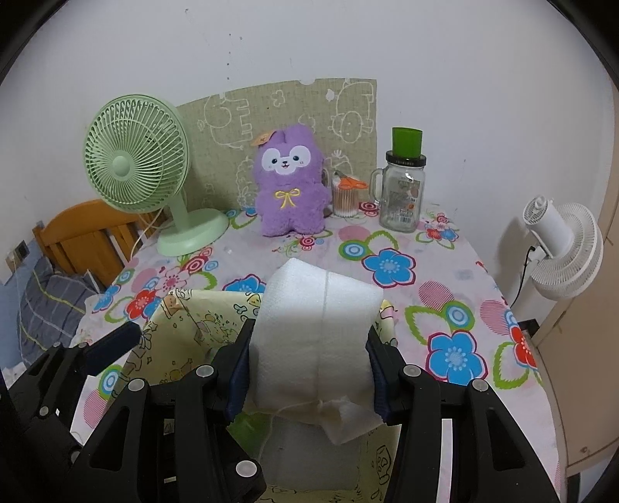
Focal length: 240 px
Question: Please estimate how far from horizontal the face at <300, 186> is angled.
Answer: Approximately 58 degrees.

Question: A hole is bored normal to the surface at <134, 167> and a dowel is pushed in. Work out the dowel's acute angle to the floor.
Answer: Approximately 9 degrees.

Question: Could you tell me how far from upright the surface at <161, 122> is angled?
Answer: Approximately 4 degrees.

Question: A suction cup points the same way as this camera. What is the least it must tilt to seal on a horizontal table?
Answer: Approximately 54 degrees.

